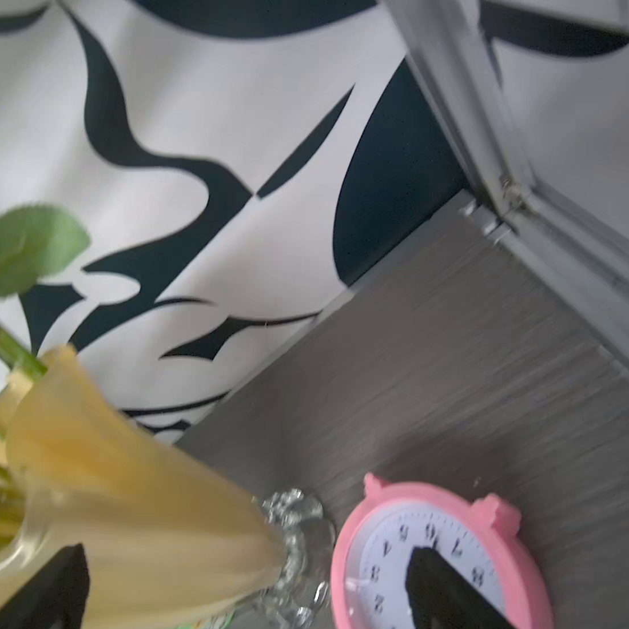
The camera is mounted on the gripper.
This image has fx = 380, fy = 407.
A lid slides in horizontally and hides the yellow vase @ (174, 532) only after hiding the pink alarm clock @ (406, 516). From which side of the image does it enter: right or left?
Right.
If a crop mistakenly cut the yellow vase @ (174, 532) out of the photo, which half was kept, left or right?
Right.
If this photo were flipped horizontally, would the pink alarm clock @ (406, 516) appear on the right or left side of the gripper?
Left.
